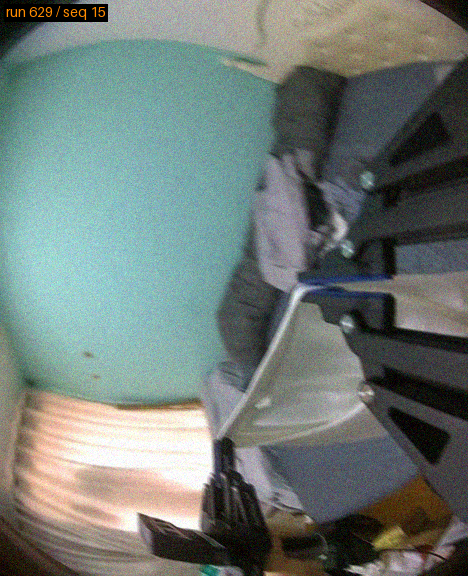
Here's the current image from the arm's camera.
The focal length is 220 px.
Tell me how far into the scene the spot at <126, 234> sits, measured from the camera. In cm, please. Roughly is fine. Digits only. 115
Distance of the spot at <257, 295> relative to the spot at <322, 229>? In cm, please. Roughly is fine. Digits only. 51
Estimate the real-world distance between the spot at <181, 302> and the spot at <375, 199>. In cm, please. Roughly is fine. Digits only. 151
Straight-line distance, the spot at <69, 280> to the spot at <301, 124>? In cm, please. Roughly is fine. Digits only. 165
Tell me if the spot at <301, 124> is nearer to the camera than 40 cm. No.
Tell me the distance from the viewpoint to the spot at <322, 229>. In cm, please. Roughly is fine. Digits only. 86
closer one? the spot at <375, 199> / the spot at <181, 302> spot at <375, 199>
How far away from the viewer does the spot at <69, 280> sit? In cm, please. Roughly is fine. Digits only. 113
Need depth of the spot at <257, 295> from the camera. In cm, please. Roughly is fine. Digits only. 120
